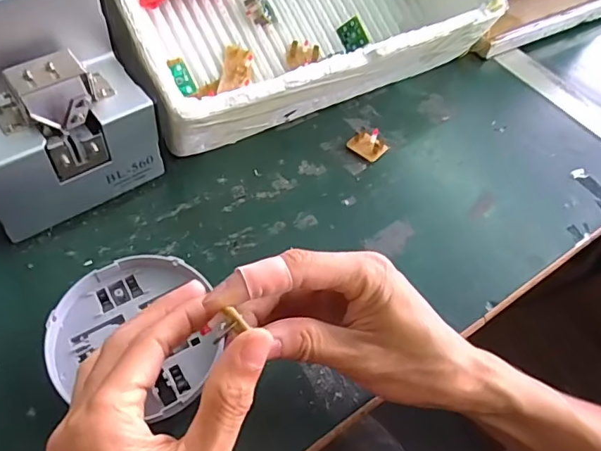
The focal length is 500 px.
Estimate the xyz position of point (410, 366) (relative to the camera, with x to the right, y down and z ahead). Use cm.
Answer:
(5.4, 7.0, 24.5)

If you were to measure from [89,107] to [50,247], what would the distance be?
108mm

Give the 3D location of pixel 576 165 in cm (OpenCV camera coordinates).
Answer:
(24.5, -5.3, 45.1)

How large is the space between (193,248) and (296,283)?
158 millimetres

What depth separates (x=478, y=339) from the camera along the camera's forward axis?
0.884 metres

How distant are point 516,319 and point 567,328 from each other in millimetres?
87

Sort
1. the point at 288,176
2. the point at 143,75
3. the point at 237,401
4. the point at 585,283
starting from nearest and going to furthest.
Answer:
the point at 237,401 < the point at 143,75 < the point at 288,176 < the point at 585,283

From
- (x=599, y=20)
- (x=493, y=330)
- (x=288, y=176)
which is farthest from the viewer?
(x=493, y=330)

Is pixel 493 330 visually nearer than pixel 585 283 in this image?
No

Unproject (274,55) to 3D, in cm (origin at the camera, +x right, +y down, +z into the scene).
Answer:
(-2.4, -15.2, 44.9)

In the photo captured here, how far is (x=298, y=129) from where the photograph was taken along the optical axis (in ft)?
1.474

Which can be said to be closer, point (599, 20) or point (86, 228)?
point (86, 228)

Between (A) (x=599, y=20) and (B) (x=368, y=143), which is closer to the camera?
(B) (x=368, y=143)

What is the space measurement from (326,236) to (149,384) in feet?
0.684

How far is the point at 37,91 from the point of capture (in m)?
0.300

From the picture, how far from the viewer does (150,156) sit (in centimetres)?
37.3

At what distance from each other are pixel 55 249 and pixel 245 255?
5.37 inches

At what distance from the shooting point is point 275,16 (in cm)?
46.3

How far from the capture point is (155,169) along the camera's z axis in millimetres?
384

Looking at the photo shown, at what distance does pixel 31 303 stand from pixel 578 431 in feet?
1.125

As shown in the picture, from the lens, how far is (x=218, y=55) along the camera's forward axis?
1.432 ft

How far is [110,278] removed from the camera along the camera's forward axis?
33.0 centimetres

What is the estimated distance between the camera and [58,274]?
1.122 ft
